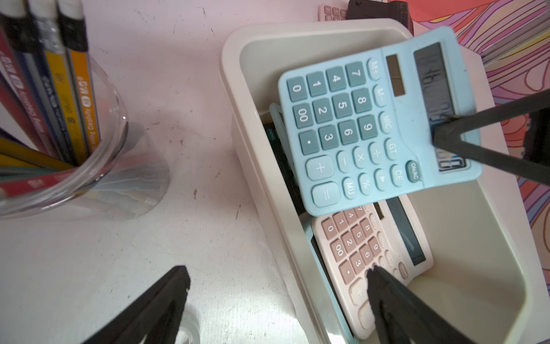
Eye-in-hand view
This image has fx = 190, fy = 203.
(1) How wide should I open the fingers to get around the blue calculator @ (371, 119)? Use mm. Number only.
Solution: 157
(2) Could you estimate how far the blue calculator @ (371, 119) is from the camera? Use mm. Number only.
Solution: 166
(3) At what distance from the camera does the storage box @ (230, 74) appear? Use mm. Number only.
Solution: 125
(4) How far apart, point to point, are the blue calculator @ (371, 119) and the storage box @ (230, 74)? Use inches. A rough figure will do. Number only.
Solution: 5
